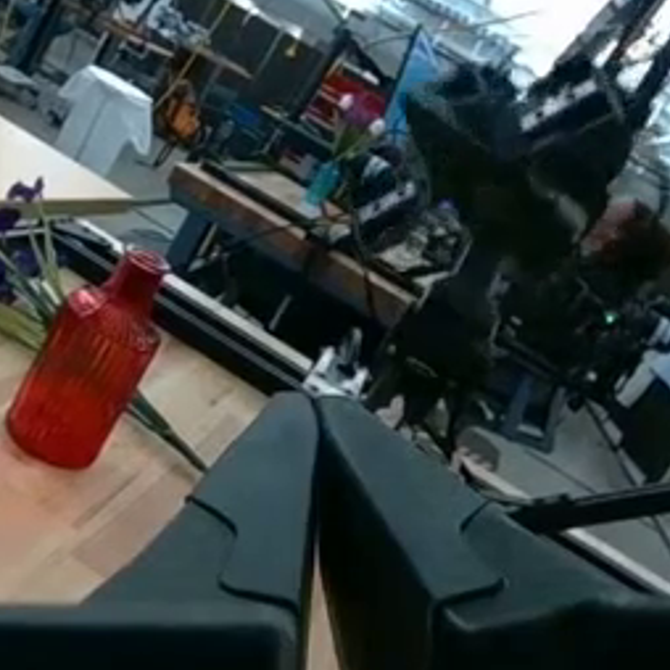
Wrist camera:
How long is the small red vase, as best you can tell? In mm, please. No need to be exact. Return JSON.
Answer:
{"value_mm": 133}
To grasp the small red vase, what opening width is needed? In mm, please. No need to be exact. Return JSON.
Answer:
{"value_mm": 57}
